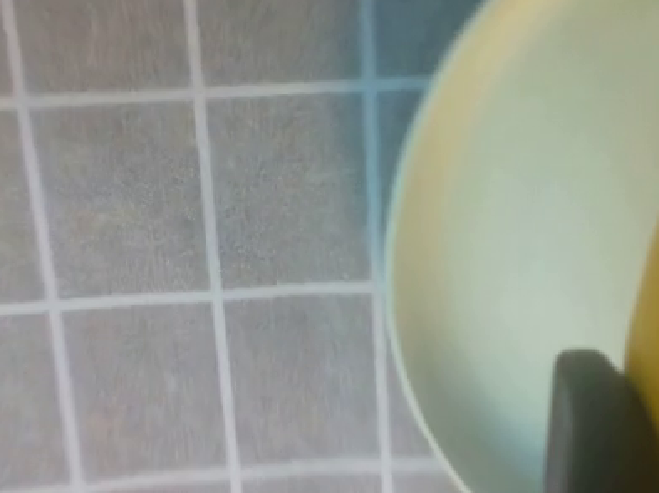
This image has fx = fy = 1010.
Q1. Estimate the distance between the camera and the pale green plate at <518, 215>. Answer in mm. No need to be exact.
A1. ~266 millimeters

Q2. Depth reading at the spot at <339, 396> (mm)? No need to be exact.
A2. ~285 millimeters

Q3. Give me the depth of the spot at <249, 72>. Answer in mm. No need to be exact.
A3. ~267 millimeters

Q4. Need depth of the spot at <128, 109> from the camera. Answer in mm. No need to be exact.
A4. ~268 millimeters

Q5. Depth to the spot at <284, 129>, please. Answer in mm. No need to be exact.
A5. ~271 millimeters

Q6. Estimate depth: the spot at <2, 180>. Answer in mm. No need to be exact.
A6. ~266 millimeters

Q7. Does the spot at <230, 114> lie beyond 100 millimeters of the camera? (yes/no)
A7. Yes

